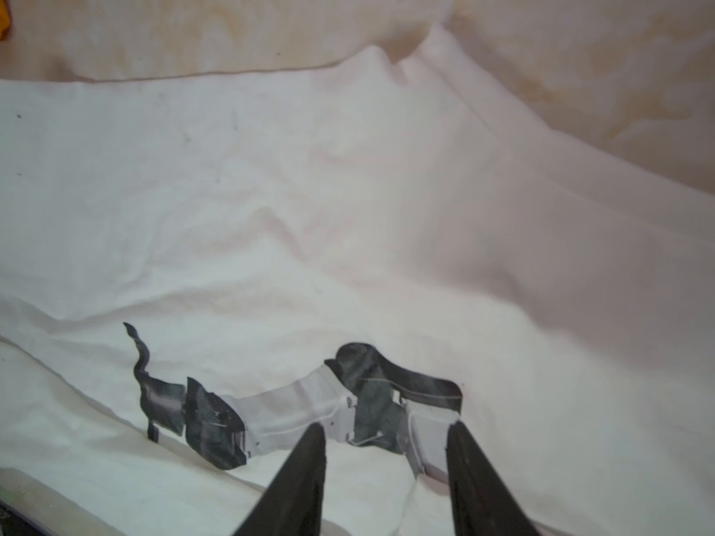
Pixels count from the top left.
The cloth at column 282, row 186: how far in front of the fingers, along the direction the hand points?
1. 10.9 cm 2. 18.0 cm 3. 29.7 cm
1
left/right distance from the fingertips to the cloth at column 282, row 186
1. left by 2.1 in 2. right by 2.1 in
1
